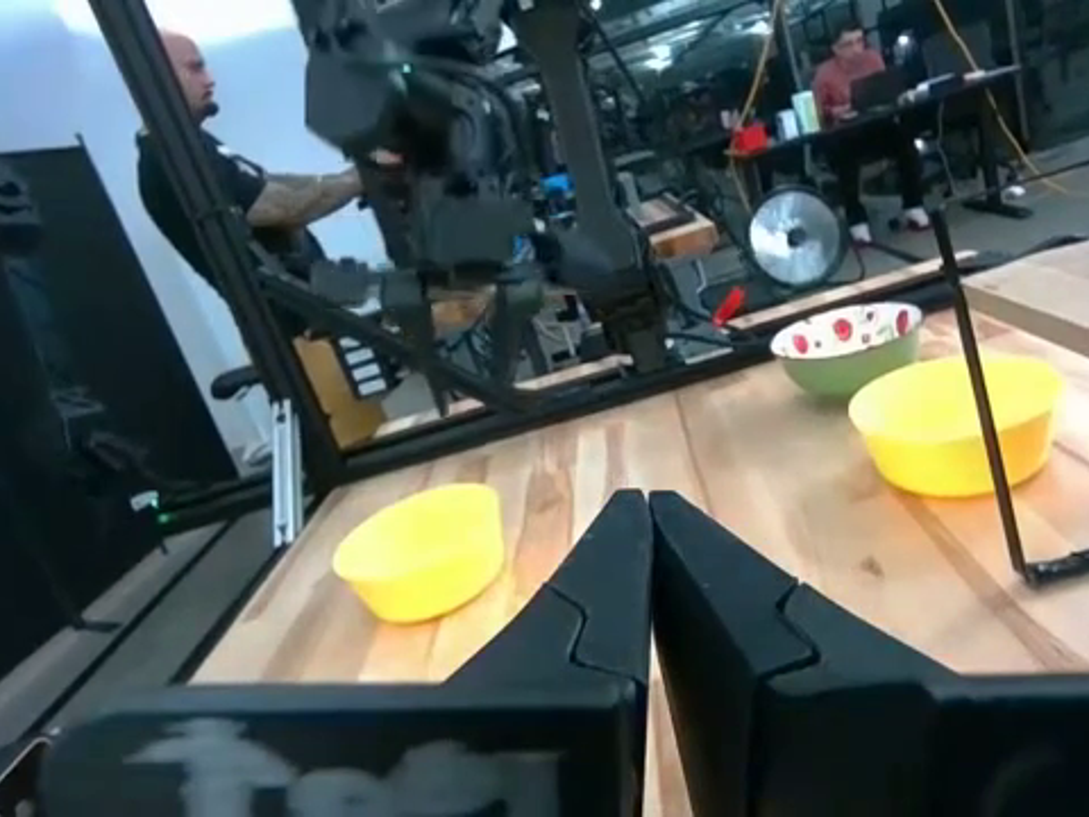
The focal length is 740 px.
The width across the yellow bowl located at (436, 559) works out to 10 centimeters.
